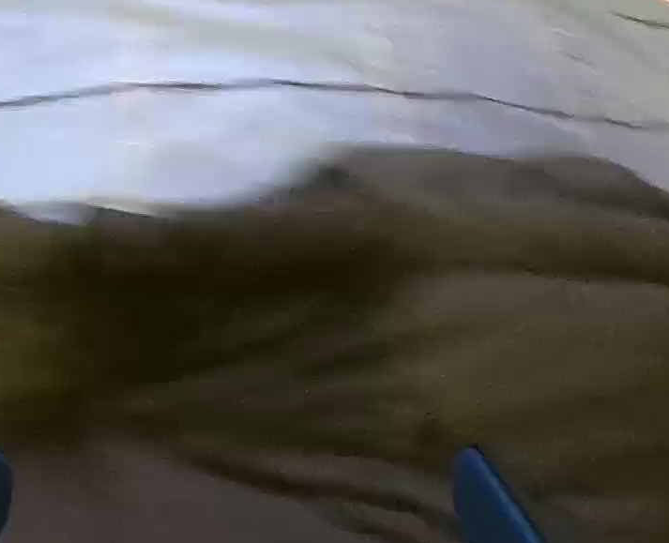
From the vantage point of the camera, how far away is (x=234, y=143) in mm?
315

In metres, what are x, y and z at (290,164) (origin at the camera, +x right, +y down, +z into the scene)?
(-0.024, -0.059, 0.317)

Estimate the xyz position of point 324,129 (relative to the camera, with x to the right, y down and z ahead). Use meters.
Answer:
(-0.005, -0.083, 0.332)

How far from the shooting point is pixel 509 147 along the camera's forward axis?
0.356 metres

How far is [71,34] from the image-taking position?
328 millimetres

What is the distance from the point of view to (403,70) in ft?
1.202

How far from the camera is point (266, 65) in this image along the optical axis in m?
0.344

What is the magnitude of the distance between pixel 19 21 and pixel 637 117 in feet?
1.523

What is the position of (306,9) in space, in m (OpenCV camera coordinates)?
(-0.014, -0.182, 0.373)

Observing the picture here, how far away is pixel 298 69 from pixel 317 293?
0.568 feet

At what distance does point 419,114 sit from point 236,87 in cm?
11.4

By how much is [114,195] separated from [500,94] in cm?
26.2

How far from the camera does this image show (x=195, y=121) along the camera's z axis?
31.7 cm

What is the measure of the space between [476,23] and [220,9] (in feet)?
0.628

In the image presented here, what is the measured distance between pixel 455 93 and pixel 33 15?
292 millimetres

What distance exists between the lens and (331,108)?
34.0cm

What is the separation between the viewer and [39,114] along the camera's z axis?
0.300 m

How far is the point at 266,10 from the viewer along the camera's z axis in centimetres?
36.5
